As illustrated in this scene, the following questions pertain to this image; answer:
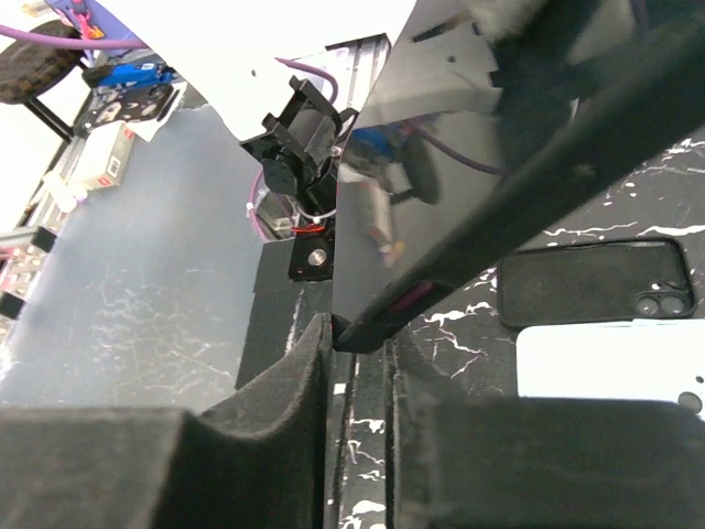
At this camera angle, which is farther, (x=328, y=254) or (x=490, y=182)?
(x=328, y=254)

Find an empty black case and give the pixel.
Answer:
(592, 281)

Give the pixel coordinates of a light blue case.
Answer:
(625, 369)

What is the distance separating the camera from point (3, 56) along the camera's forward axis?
60.99 inches

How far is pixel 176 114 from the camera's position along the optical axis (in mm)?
794

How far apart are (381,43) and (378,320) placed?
0.661 meters

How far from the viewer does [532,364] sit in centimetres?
36.8

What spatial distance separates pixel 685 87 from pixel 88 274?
73.4 centimetres

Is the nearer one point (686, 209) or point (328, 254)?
point (686, 209)

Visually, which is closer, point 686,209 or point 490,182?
point 490,182

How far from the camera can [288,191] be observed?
475 millimetres

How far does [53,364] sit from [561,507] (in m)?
0.695

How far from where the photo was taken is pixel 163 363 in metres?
0.532

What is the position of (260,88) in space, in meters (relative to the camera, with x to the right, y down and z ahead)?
(-0.077, -0.148, 0.410)

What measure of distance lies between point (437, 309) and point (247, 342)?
0.660 ft

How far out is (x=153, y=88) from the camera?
82.0cm

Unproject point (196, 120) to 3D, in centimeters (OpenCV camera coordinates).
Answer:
(-24.0, -22.3, 76.2)

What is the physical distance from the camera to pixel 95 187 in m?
0.765

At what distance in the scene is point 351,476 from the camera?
0.389 meters
